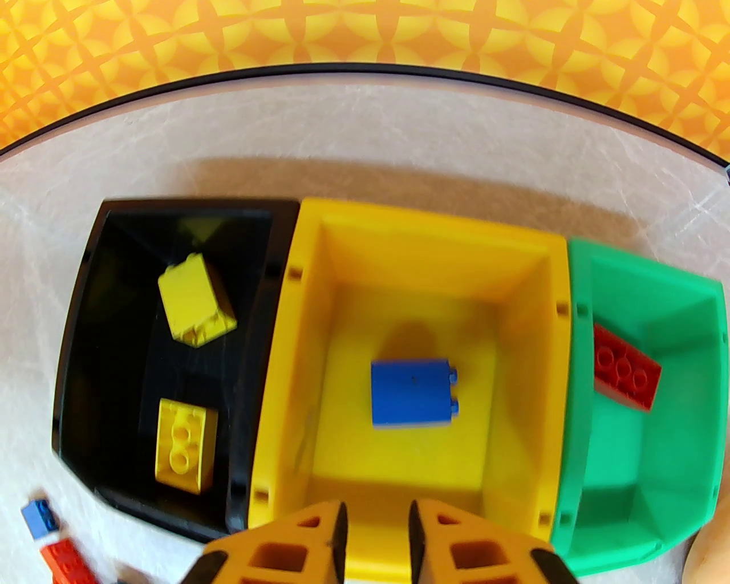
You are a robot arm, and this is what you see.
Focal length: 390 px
<question>As a shutter curtain closes across the frame starting from the left, which is hidden last, the blue lego at pixel (412, 392) or the red lego at pixel (627, 376)?</question>
<answer>the red lego</answer>
<question>If the photo were mistakenly rotated 180 degrees and then flipped top-to-bottom, which side of centre would the red lego at pixel (627, 376) be on, right or left?</question>
<answer>left</answer>
<question>Compared with the right side of the image, does the left side show less or more of the green bin at pixel (640, 477)?</question>
<answer>less</answer>
